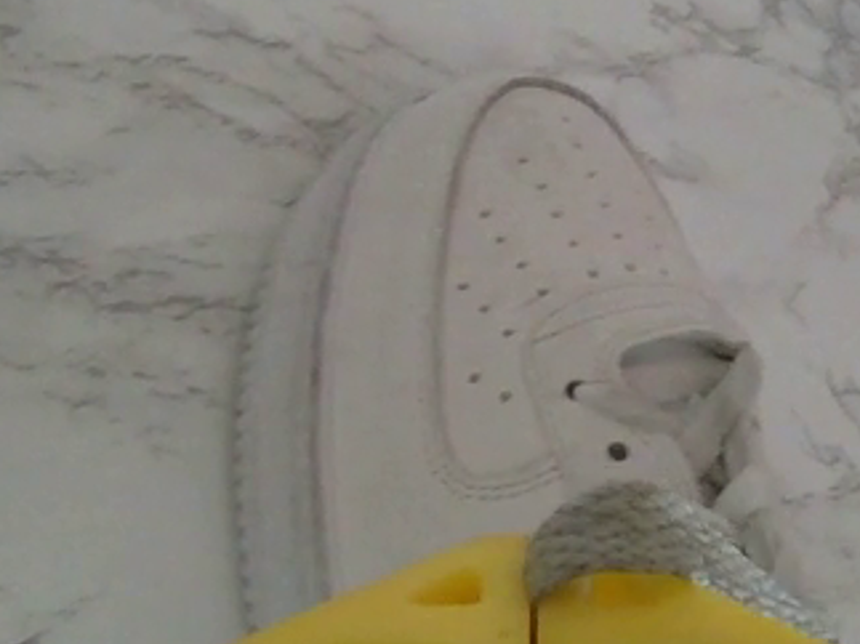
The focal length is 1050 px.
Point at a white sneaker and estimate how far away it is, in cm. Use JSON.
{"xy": [491, 336], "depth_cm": 19.6}
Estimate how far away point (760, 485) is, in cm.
18.1
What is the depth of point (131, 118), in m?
0.229
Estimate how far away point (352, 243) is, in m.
0.211
